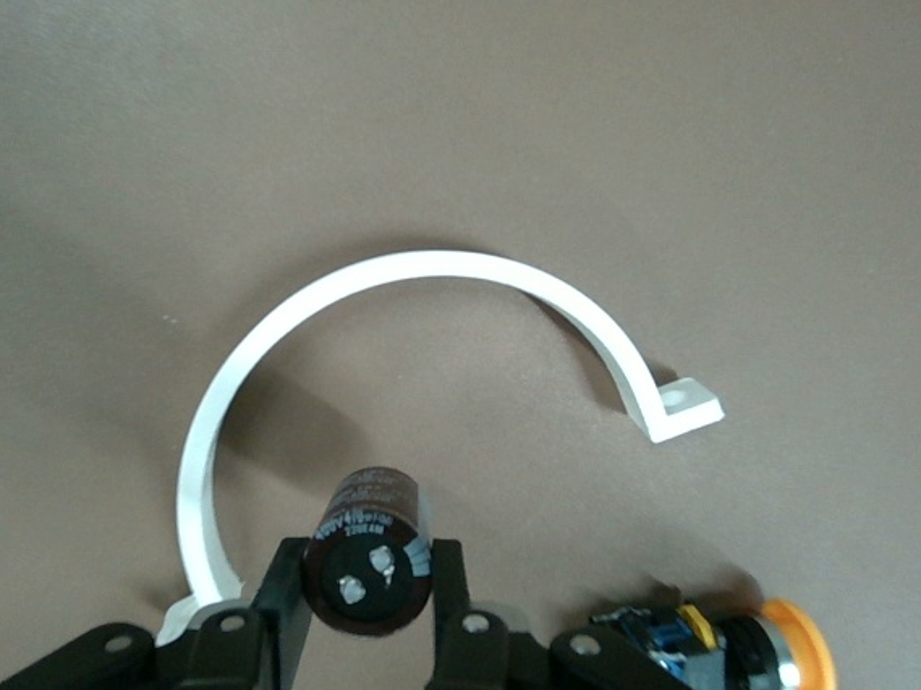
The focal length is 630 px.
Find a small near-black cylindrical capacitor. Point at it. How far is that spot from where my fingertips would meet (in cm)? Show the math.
Where the fingertips would meet: pixel (368, 600), depth ≈ 16.4 cm
Small near-black cylindrical capacitor: pixel (368, 551), depth ≈ 14.2 cm
Forward = object depth - fingertip depth = 14.2 - 16.4 = -2.2 cm
Right of the fingertips ≈ 0.1 cm
Down from the fingertips ≈ -2.0 cm
Straight-line distance = sqrt(forward^2 + right^2 + down^2) = sqrt((-2.2)^2 + 0.1^2 + (-2.0)^2) = 3.0 cm
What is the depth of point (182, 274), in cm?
19.5
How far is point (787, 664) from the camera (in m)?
0.213
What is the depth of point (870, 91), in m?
0.209
